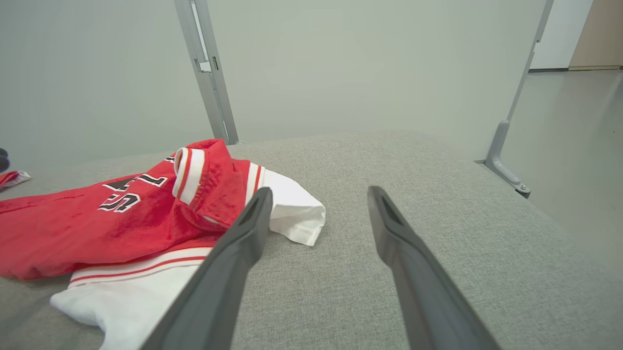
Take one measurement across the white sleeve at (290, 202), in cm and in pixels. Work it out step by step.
True size: about 5.6 cm
Edges: (276, 232), (299, 185)
Size in the image = sqrt((299 - 276)^2 + (232 - 185)^2) = 52 px
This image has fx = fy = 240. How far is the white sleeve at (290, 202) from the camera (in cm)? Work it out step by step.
Distance = focal length * true size / size in the image = 240 * 5.6 / 52 = 25.8 cm
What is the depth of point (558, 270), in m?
0.209
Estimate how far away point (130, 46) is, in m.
0.622
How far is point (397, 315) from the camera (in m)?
0.186
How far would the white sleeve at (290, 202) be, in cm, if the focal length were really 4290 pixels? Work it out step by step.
Distance = focal length * true size / size in the image = 4290 * 5.6 / 52 = 462.0 cm
